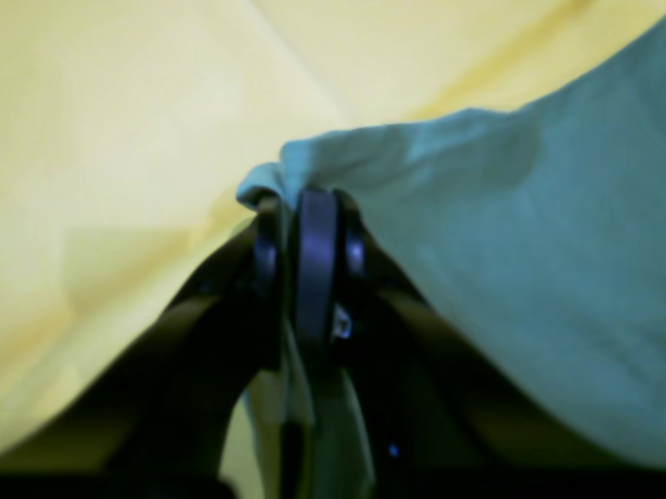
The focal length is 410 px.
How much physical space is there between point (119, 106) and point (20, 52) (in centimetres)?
5.1

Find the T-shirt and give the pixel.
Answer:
(562,281)

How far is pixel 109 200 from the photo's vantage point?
0.159 metres

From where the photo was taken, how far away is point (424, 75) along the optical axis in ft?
0.706

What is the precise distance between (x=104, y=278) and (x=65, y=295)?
1.5cm

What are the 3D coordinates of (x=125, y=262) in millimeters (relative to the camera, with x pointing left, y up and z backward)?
(83, -5, -156)

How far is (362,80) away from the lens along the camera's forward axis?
0.665 feet

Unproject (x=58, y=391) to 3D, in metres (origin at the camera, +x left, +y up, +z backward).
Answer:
(0.099, -0.051, -0.138)

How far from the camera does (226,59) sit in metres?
0.189

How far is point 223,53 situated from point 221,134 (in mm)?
43

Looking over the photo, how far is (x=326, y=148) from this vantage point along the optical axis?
0.174m

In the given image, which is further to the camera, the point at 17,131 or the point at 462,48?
the point at 462,48

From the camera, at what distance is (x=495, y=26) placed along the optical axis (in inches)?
9.37

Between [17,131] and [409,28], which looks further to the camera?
[409,28]

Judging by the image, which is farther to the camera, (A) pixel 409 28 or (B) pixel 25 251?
(A) pixel 409 28

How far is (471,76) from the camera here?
22.2 centimetres

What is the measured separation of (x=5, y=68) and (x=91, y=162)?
0.060 meters

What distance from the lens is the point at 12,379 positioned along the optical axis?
0.447 feet
